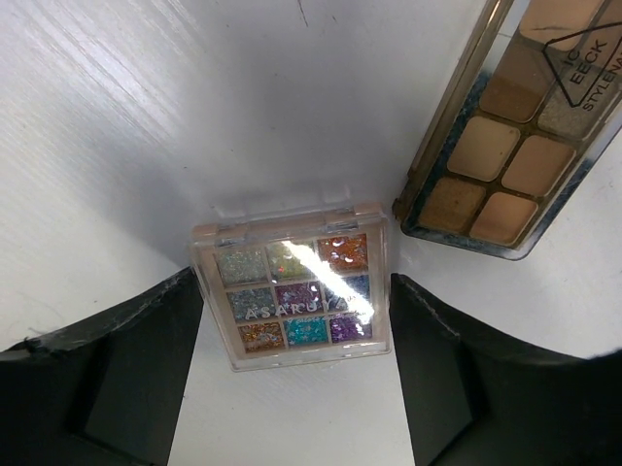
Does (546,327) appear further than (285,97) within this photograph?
Yes

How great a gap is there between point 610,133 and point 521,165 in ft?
0.09

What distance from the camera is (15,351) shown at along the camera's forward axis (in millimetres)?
68

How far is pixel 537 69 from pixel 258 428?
0.686 feet

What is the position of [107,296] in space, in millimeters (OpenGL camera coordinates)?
(-83, -25, -155)

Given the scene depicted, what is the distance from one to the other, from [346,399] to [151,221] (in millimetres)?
134

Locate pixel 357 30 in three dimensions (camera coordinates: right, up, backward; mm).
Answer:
(13, 58, -106)

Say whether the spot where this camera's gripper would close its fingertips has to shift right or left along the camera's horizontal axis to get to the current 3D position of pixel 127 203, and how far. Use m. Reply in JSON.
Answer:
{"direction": "left", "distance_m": 0.058}

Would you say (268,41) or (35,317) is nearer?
(268,41)

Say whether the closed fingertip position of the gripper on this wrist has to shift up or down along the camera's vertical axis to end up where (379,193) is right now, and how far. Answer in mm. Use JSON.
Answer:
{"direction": "up", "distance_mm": 32}

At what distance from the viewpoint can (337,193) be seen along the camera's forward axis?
13.4cm

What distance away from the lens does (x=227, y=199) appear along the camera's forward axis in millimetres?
133

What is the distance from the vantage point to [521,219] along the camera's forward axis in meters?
0.14

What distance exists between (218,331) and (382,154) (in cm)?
9.5

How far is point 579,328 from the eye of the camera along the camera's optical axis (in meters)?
0.18

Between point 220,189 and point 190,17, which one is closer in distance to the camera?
point 190,17

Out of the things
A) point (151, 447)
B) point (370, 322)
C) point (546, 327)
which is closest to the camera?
point (151, 447)

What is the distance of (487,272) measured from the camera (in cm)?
15.7

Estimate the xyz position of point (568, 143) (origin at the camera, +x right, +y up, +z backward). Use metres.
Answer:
(0.082, 0.030, -0.120)

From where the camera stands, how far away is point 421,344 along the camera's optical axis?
0.343ft

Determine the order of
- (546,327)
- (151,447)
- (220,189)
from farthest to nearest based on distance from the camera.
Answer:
(546,327) → (220,189) → (151,447)

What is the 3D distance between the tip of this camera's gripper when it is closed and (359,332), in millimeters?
35

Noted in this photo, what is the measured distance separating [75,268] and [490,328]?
0.476ft

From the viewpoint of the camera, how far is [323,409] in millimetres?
204

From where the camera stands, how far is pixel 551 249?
153 mm

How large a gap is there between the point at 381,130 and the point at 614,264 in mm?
120

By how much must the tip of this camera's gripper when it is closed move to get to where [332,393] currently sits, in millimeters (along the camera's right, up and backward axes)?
(17, -65, -47)
